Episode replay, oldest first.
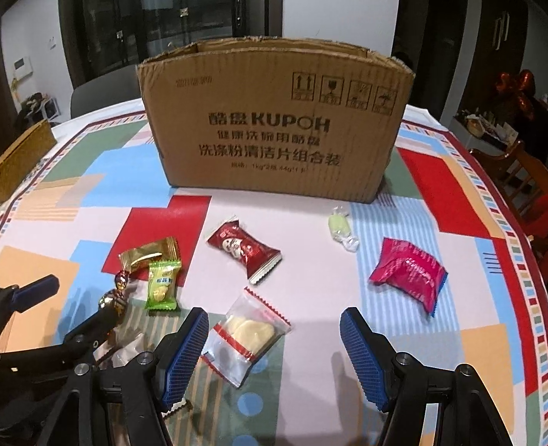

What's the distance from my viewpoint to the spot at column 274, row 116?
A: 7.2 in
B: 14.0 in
A
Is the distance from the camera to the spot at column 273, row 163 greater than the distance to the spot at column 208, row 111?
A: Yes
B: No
A
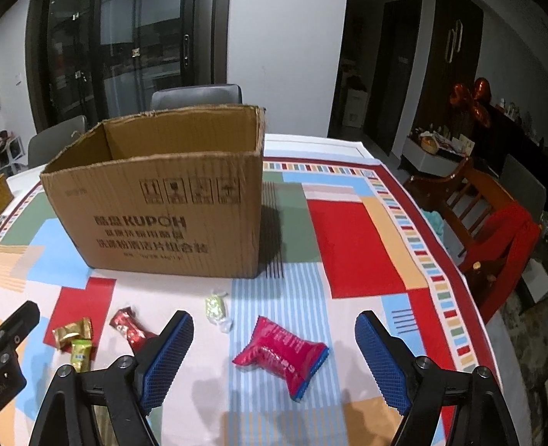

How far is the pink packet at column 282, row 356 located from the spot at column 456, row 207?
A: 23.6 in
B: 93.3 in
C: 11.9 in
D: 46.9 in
B
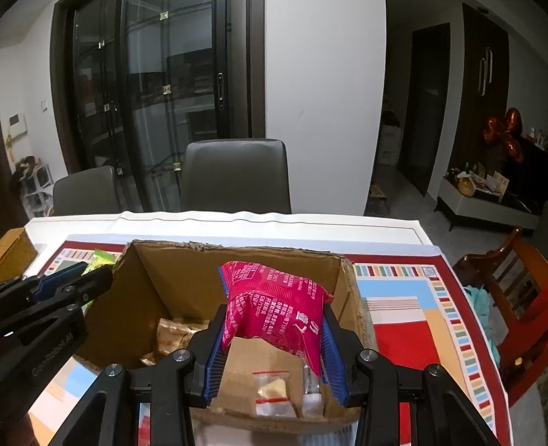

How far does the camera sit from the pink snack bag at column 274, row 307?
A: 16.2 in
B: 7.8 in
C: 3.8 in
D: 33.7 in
C
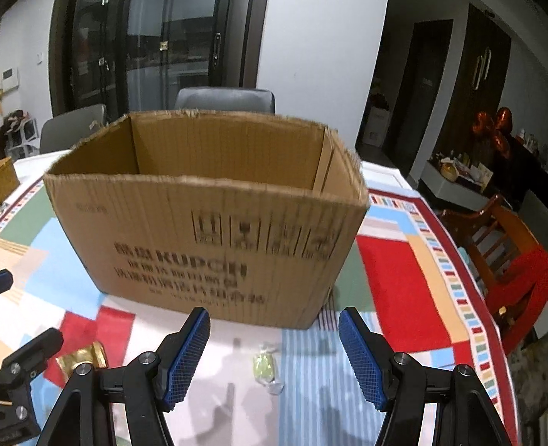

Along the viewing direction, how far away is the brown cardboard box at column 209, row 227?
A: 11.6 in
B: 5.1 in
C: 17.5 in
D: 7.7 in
B
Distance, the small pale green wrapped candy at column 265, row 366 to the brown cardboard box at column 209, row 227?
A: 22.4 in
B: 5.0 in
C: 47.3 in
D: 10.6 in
B
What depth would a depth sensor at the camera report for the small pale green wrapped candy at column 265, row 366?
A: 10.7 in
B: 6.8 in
B
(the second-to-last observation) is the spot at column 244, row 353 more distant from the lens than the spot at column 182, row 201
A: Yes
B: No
B
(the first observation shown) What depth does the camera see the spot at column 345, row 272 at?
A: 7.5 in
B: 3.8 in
A
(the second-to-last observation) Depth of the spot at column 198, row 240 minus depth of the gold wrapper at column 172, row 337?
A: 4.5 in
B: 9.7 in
B
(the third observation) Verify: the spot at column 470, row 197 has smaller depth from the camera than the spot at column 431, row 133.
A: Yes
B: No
A
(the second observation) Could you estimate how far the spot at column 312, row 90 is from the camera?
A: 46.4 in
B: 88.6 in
A
